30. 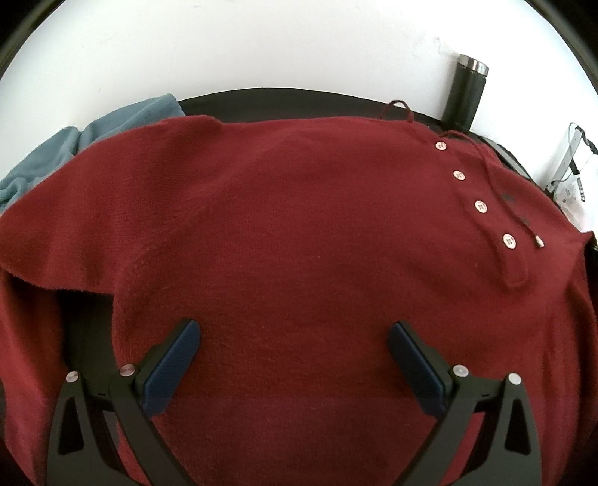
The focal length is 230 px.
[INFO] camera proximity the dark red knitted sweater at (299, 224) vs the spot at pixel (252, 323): the spot at pixel (252, 323)
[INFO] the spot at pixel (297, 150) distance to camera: 0.145 m
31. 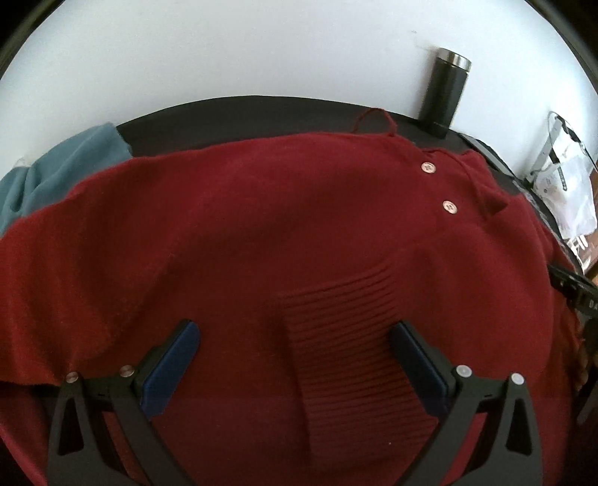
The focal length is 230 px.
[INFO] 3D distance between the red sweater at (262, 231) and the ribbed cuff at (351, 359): 0.076 m
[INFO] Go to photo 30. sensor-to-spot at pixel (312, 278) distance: 0.110 m
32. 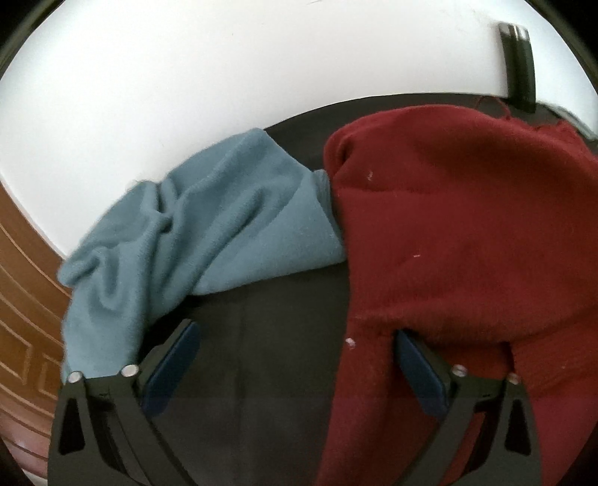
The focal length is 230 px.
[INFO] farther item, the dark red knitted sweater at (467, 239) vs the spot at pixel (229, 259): the spot at pixel (229, 259)
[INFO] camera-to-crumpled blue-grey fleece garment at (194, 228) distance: 0.199 m
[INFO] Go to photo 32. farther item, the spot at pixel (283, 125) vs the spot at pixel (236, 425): the spot at pixel (283, 125)
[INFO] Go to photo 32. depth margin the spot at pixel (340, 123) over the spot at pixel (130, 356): 0.133 m
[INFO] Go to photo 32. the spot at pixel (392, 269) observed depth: 0.107 m
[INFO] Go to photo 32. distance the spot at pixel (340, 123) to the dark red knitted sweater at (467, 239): 0.260 m
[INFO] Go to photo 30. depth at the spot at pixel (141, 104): 0.186 m
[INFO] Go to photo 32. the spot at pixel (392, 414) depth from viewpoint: 0.083 m
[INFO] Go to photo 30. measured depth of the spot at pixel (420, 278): 0.107 m
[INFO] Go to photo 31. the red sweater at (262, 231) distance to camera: 0.117 m
